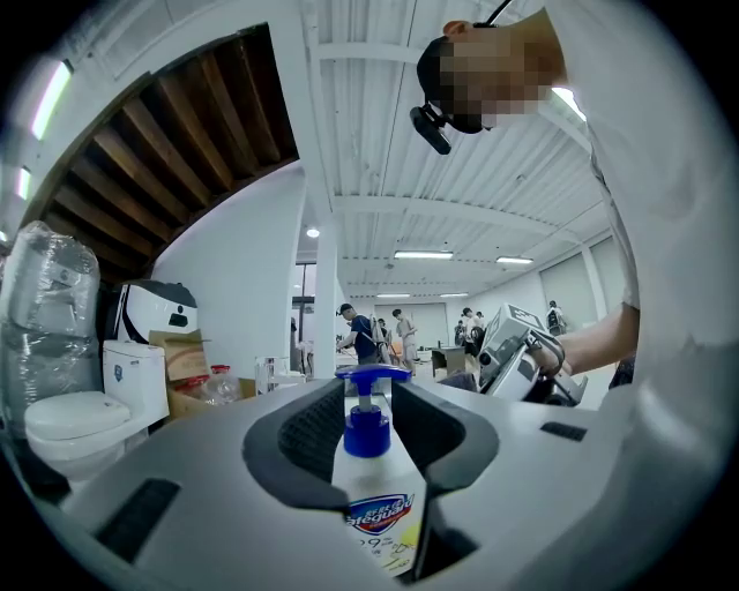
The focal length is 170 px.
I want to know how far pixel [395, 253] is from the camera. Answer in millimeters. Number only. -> 3194
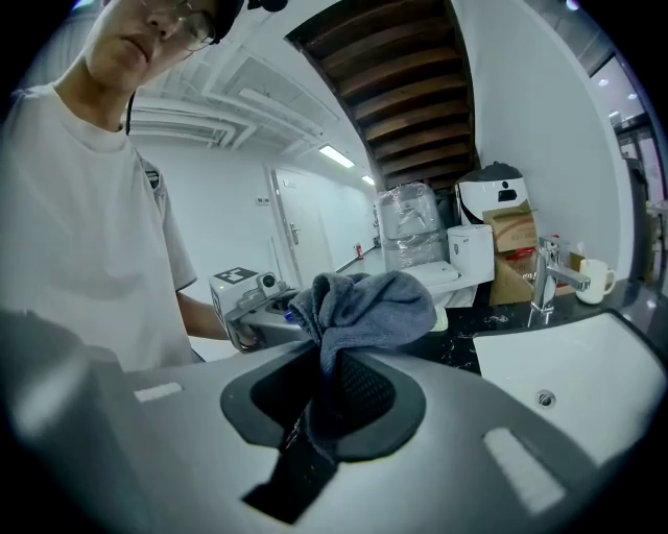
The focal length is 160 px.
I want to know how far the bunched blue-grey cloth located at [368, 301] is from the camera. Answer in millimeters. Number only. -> 82
